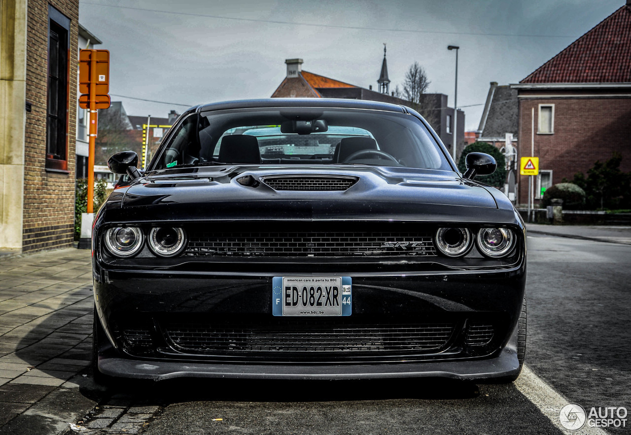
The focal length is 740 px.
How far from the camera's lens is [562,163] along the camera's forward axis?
129 ft

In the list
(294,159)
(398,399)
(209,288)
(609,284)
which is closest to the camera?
(209,288)

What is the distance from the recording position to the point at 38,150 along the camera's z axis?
10.2m

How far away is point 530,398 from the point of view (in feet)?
12.0

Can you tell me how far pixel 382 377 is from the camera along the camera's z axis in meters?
3.09

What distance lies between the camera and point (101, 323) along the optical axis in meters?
3.28

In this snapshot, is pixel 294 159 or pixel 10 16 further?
pixel 10 16

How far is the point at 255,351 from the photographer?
316cm

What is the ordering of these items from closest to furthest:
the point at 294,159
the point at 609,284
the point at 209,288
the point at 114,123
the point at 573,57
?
the point at 209,288
the point at 294,159
the point at 609,284
the point at 573,57
the point at 114,123

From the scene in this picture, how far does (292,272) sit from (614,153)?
107 feet

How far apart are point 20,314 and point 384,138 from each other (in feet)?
10.3

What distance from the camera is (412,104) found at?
58.1 metres

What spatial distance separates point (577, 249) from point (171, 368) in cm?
1265

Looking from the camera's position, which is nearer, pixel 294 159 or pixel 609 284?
pixel 294 159

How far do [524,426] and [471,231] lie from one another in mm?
872

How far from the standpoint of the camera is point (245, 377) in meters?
3.08

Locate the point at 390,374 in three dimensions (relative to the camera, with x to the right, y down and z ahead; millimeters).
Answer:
(315, 657, 3104)

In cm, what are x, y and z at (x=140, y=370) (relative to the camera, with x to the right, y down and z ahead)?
(-75, 65, 315)

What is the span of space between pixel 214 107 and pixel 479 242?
7.67ft

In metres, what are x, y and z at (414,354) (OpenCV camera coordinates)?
(0.43, 0.59, 3.20)

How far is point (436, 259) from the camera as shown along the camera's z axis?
124 inches

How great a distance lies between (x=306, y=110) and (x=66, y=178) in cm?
766

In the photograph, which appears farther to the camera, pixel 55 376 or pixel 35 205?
pixel 35 205
